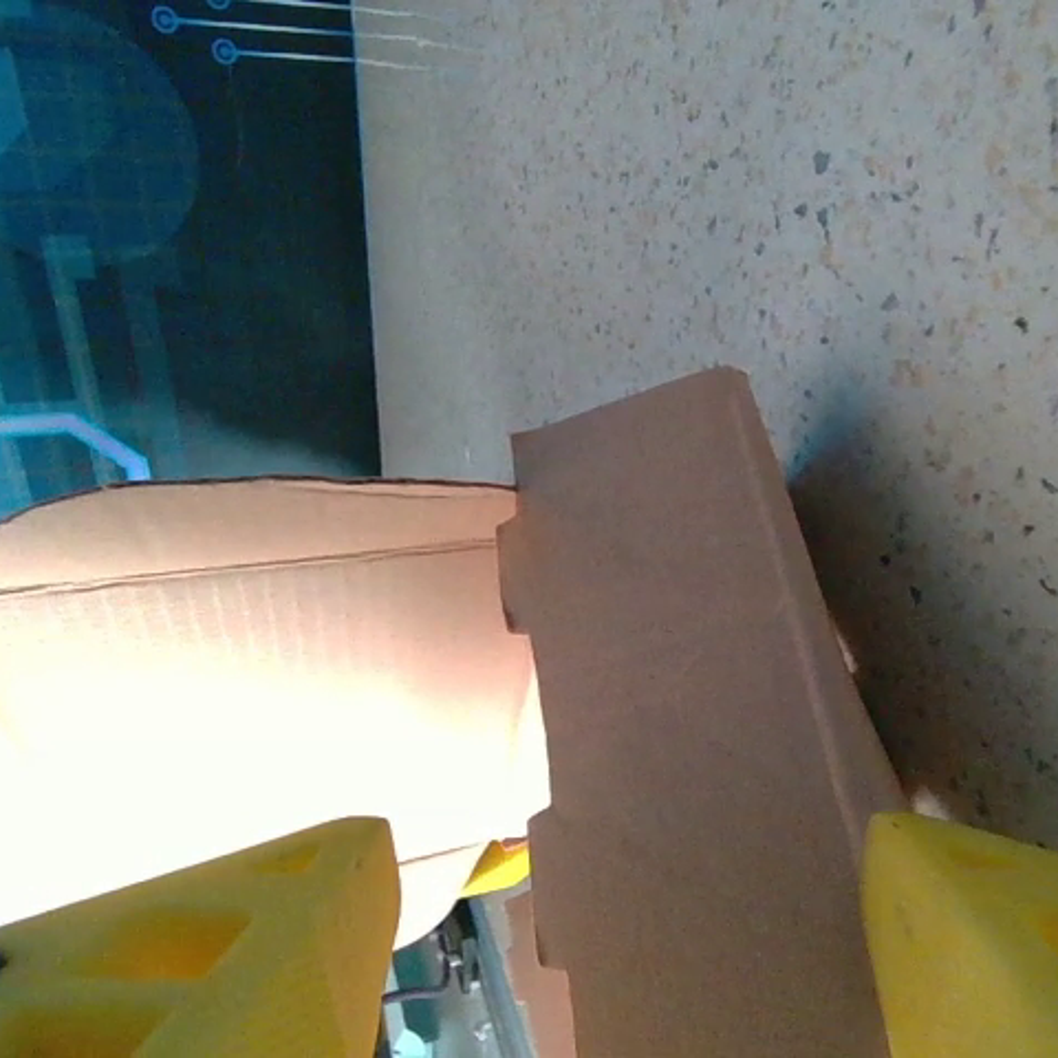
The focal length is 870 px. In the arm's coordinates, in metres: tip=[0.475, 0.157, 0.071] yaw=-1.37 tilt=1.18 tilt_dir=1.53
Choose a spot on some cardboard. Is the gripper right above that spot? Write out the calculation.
Cardboard: at (721, 770)
Spot straight below the gripper: (814, 809)
Gap right in the picture ≈ -0.012 m
Gap up in the picture ≈ -0.001 m
Picture right, in the arm's axes = (cos(yaw), sin(yaw)) = (cos(-1.37), sin(-1.37)) = (0.199, -0.980)
Picture up, in the arm's axes = (-sin(yaw), cos(yaw)) = (0.980, 0.199)
Move = gap right * picture right + gap up * picture up = -0.012 * (0.199, -0.980) + (-0.001) * (0.980, 0.199) = (-0.003, 0.012) m
Target = tip + move = (0.475, 0.157) + (-0.003, 0.012) = (0.472, 0.169) m
Length of the move = sqrt((-0.003)^2 + 0.012^2) = 0.012 m
Lined up (within 0.02 m)? 0.012 < 0.02, so yes
